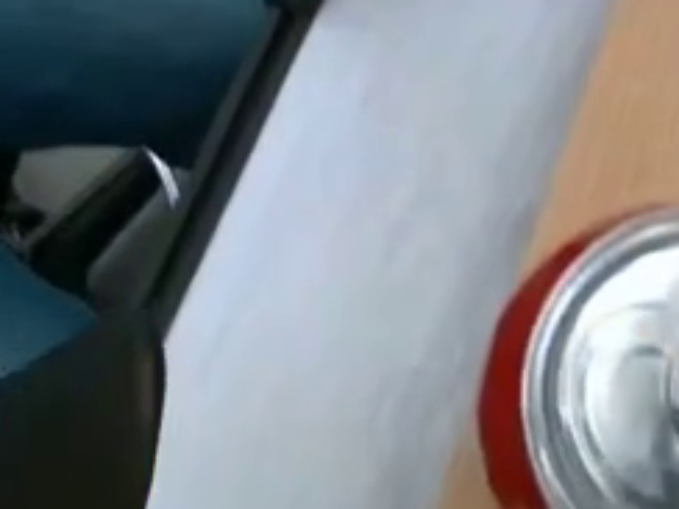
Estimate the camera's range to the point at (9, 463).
Roughly 0.068 m.
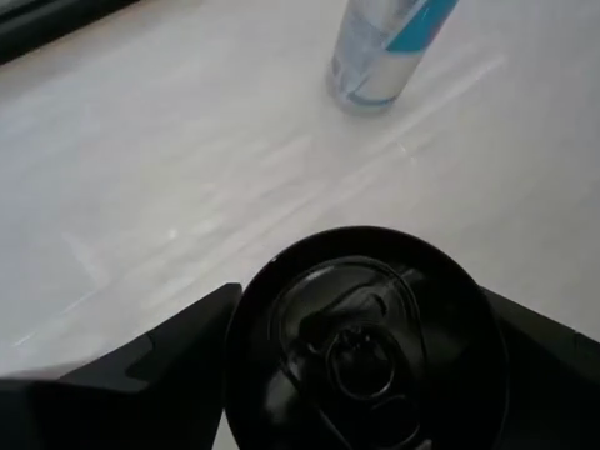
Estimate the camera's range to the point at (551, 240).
Roughly 0.275 m.
